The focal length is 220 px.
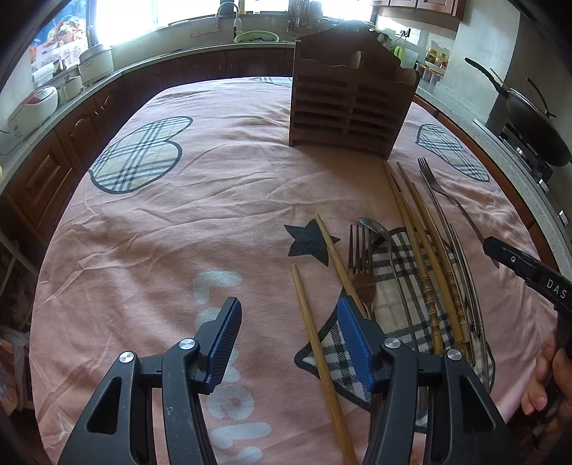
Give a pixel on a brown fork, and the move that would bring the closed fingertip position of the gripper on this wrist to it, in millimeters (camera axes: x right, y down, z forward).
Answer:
[361,264], offset (62, -17, 48)

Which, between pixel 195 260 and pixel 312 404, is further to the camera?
pixel 195 260

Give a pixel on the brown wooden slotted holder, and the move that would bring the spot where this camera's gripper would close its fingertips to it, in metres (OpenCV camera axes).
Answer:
(348,107), offset (0.072, -0.196, 0.089)

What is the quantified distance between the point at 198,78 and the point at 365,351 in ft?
5.13

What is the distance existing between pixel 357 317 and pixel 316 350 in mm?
60

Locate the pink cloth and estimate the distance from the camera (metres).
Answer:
(214, 186), 0.214 metres

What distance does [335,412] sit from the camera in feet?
0.37

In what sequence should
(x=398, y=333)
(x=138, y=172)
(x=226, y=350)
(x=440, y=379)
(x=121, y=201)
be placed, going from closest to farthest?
1. (x=440, y=379)
2. (x=226, y=350)
3. (x=398, y=333)
4. (x=121, y=201)
5. (x=138, y=172)

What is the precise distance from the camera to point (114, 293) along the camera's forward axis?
14.3cm

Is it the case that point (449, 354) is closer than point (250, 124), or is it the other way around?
point (449, 354)

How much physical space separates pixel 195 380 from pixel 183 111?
0.44m

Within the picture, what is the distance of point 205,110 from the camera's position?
33.8 cm

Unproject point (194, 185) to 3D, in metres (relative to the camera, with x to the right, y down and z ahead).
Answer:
(-0.099, -0.062, 0.215)

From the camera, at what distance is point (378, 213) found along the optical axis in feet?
0.70

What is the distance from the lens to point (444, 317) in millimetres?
153

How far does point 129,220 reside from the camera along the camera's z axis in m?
0.18

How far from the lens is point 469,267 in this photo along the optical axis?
184 mm

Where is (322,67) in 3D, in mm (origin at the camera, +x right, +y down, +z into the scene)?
(37, -189, 179)

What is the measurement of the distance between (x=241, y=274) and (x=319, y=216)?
88 millimetres

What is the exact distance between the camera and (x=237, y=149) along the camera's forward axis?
0.26 meters
